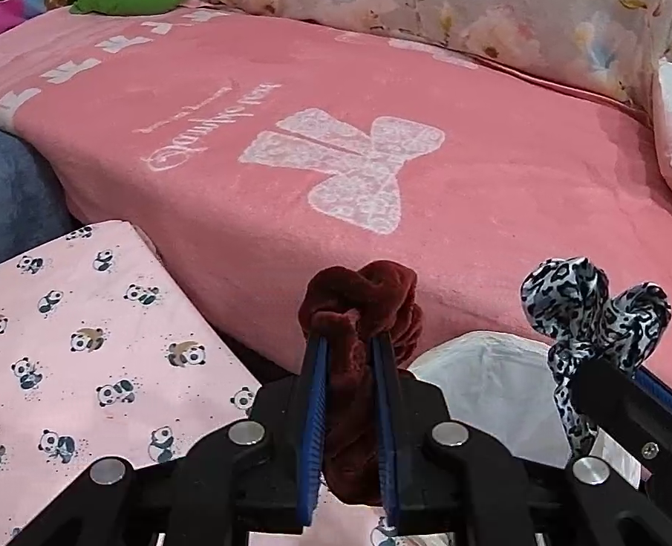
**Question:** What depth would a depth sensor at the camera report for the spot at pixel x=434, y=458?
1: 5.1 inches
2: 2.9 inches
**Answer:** 2

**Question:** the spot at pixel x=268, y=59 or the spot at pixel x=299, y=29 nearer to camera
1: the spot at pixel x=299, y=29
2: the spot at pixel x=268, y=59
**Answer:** 2

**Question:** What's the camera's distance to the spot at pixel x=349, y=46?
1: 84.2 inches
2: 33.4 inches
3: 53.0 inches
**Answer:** 2

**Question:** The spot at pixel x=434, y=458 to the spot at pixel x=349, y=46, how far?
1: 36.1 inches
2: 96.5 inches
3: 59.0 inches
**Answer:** 1

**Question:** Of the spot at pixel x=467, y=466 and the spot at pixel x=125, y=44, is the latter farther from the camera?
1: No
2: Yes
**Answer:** 2

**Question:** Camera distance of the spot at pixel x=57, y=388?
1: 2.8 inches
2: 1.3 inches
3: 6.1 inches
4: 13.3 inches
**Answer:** 4

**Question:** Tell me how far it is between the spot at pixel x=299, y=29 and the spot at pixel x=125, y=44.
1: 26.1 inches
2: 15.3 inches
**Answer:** 2

